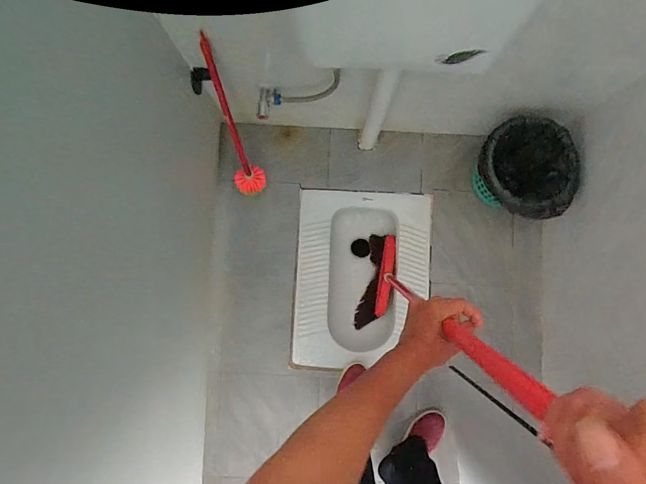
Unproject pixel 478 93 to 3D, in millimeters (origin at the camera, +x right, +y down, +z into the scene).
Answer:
(468, -446, 1082)

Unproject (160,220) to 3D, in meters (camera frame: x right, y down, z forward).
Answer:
(-0.437, -0.058, 1.024)

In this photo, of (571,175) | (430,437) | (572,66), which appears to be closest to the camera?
(572,66)

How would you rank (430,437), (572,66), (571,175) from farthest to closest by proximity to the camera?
(430,437) → (571,175) → (572,66)

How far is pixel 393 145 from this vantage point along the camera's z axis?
1.23 metres

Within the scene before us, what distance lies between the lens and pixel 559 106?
0.96 metres

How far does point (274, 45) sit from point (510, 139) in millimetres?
741

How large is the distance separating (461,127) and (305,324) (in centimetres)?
82.0

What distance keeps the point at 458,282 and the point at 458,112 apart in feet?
1.80

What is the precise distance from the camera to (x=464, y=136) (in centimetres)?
118.3

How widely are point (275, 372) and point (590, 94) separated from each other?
1182mm

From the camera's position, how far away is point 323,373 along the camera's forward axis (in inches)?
47.34

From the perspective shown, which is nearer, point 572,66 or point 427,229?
point 572,66

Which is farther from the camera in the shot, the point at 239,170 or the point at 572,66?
the point at 239,170

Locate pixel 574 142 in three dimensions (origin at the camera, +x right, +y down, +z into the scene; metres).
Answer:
(0.684, -0.271, 0.963)

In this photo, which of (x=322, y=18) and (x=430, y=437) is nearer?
(x=322, y=18)

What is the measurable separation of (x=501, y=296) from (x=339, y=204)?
621 mm

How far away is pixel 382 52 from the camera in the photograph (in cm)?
107.5

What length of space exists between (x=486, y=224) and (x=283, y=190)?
694mm

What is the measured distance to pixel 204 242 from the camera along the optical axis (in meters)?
1.15

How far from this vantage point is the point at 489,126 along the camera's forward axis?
1.12 m

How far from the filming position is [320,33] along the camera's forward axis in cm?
100.7

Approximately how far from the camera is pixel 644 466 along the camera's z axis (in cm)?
13.6
